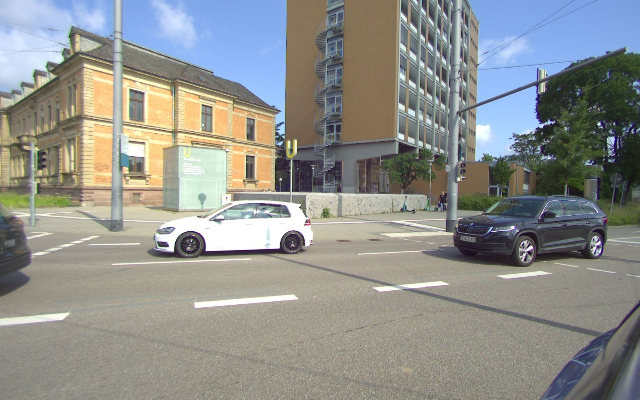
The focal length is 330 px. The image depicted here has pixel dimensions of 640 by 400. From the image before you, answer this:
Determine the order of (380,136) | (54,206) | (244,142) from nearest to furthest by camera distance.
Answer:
(54,206)
(244,142)
(380,136)

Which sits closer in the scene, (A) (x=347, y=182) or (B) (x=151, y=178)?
(B) (x=151, y=178)

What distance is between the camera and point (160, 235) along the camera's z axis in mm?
7866

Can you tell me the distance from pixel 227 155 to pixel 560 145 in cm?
2737

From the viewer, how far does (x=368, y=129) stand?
41153 millimetres

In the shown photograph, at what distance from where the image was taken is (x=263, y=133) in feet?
127

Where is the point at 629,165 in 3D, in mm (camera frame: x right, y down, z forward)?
(37107, -3453, 39114)

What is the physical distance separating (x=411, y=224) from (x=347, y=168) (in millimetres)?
26832

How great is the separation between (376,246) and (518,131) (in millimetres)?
84463

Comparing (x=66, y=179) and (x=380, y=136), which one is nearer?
(x=66, y=179)

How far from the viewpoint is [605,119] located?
45650mm

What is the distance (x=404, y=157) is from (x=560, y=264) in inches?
1176

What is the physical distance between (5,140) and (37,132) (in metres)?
15.7

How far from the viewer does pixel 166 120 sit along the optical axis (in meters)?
29.6

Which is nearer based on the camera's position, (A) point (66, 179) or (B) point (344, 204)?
(B) point (344, 204)

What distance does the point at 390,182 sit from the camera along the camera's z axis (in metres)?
43.5

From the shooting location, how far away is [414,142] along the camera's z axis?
147 feet

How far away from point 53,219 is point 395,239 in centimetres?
1592

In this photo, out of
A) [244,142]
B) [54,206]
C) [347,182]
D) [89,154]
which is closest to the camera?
[54,206]

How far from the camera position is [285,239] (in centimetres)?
891

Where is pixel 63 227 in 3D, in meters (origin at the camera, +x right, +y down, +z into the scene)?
(-10.25, 1.23, 13.45)

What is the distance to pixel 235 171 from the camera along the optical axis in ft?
117

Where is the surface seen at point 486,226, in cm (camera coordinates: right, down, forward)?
(406, 69, 785)
